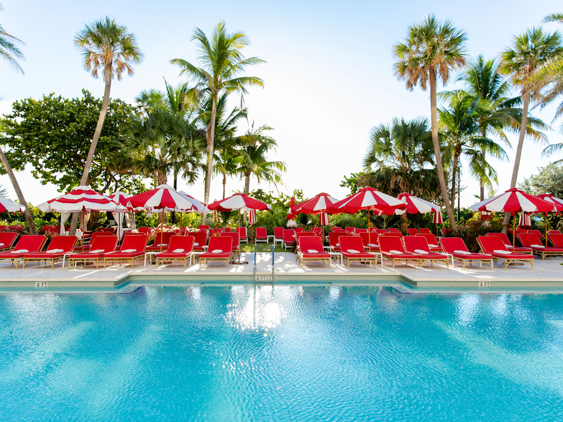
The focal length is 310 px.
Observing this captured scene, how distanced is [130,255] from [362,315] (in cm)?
719

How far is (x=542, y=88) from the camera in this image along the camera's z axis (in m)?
13.6

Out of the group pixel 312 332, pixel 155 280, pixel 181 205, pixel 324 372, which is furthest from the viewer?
pixel 181 205

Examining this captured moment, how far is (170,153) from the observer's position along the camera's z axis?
16628 millimetres

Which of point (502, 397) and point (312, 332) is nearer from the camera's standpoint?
point (502, 397)

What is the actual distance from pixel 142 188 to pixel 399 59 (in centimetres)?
1838

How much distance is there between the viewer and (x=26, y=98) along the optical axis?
1721cm

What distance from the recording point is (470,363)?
417 cm

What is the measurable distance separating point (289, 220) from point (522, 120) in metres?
12.7

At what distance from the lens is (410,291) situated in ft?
25.3

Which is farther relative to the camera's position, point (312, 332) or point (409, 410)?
point (312, 332)

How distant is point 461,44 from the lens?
15559mm

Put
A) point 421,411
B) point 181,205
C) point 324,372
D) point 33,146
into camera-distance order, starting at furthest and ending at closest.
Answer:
point 33,146
point 181,205
point 324,372
point 421,411

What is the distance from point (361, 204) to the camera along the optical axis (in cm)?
999

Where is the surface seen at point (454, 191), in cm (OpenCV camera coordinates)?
(1045, -117, 1911)

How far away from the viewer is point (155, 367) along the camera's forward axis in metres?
3.89

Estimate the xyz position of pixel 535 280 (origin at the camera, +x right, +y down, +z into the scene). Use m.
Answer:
(6.49, 1.78, 8.17)

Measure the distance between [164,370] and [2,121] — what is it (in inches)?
822

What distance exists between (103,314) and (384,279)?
272 inches

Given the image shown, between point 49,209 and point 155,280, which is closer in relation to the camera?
point 155,280

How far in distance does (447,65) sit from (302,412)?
17.4 m

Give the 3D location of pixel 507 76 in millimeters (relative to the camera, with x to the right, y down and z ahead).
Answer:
(12247, -7324, 17281)

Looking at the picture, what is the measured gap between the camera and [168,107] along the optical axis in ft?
64.9
